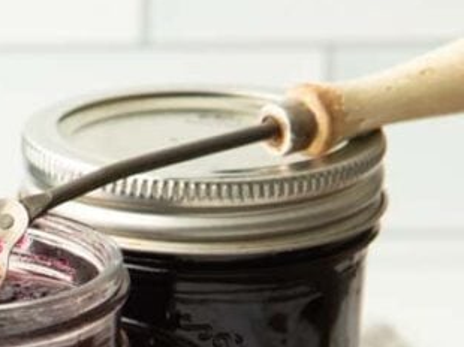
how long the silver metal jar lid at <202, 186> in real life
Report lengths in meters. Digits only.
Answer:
0.071
